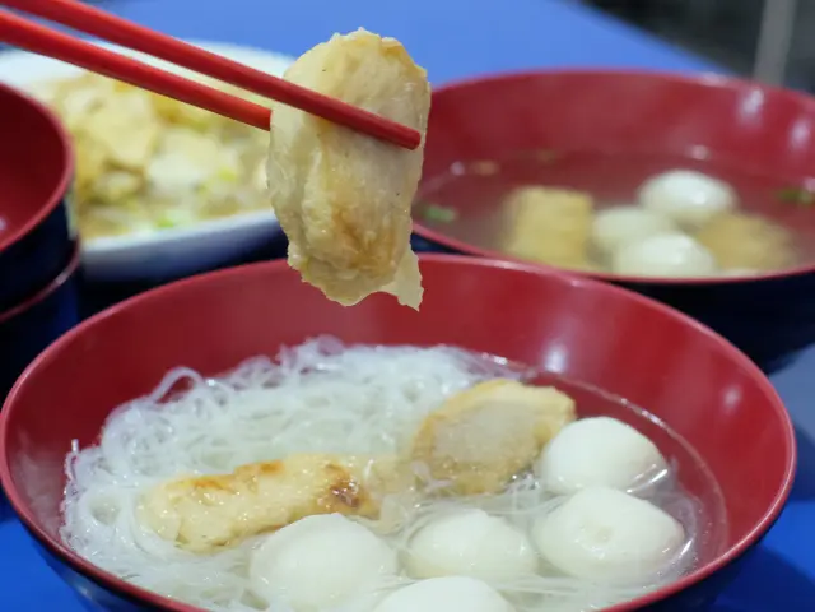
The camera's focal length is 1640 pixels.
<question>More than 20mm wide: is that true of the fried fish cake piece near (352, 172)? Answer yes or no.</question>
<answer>Yes</answer>
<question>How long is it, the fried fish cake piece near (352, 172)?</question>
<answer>Roughly 58mm</answer>
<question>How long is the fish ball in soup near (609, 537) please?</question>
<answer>Roughly 34mm</answer>
